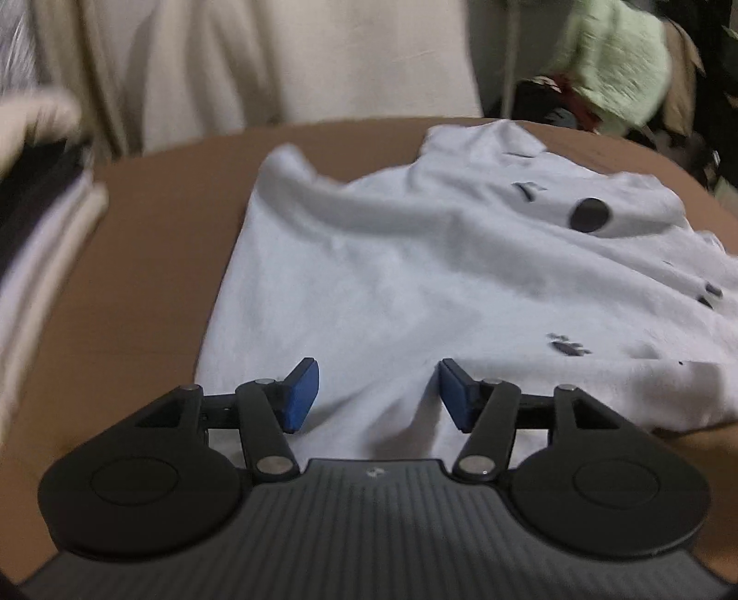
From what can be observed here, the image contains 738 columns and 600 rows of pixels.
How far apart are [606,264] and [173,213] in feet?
1.497

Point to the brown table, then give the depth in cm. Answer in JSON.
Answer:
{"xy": [138, 300], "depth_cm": 26.8}

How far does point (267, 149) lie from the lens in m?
0.460

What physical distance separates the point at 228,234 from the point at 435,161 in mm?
242

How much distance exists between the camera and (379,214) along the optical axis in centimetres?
28.9

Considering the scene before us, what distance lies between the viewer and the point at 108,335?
0.241m

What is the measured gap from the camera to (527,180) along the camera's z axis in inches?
13.26

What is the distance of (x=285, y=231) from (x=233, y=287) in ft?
0.226

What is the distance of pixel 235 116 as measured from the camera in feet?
2.355

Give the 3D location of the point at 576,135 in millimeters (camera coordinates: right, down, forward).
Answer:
(402, -305, 523)

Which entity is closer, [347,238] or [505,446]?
[505,446]

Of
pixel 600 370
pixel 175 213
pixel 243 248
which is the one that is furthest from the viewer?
pixel 175 213

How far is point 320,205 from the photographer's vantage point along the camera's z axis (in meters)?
0.297

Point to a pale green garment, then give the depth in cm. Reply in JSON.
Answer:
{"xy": [613, 60], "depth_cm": 67.6}

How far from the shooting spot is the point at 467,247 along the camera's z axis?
26.9 centimetres

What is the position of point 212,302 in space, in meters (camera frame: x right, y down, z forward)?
(-0.124, 0.006, 0.259)

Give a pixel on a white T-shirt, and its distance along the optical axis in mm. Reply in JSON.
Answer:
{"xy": [415, 276], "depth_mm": 251}

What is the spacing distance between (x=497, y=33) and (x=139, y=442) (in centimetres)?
109.5

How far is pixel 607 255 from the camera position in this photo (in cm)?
26.6

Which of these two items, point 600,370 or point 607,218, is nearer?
point 600,370
